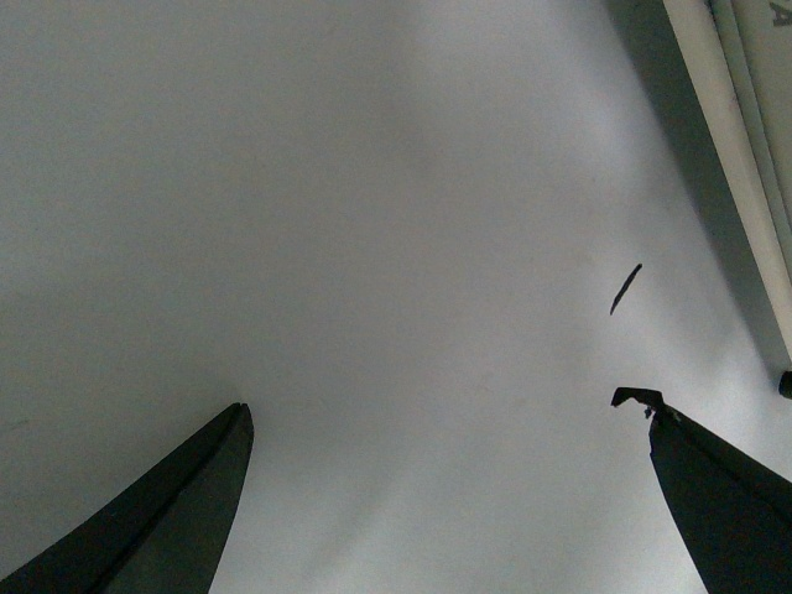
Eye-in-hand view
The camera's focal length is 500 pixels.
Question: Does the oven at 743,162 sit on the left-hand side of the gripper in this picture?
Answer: Nope.

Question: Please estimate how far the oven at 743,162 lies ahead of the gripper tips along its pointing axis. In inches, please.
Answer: 2.4 inches.

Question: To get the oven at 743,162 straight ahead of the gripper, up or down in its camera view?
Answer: Up.

